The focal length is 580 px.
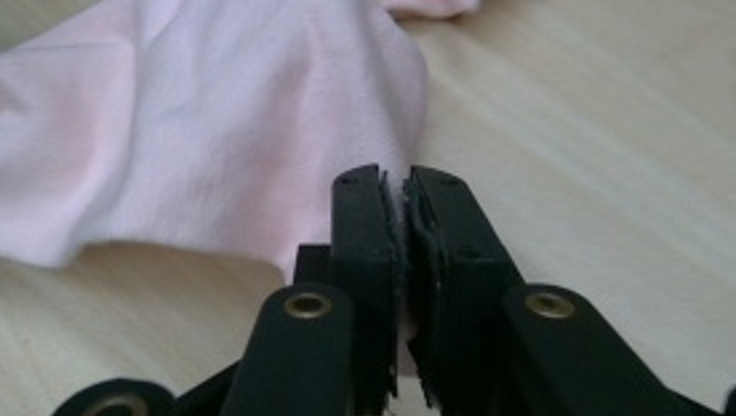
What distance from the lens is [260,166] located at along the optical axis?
0.345 ft

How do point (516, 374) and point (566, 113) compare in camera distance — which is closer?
point (516, 374)

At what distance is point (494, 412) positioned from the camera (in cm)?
7.7

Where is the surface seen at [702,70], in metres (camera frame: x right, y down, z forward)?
(0.100, -0.041, 0.175)

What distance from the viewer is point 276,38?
105 millimetres

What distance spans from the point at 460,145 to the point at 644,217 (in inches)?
2.06

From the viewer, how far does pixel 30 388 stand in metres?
0.144

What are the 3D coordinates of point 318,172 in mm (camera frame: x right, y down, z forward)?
(-9, -7, 108)

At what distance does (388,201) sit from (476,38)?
10.7 centimetres

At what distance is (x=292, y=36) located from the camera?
10.5 centimetres

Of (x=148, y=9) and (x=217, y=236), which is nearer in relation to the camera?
(x=217, y=236)

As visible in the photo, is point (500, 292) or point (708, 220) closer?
point (500, 292)

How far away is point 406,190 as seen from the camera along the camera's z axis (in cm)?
9.8

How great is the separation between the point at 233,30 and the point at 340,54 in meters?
0.023

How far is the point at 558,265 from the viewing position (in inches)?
6.04

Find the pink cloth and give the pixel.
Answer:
[180, 110]

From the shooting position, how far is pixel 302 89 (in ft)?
0.349

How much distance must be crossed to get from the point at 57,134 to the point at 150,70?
3.2cm
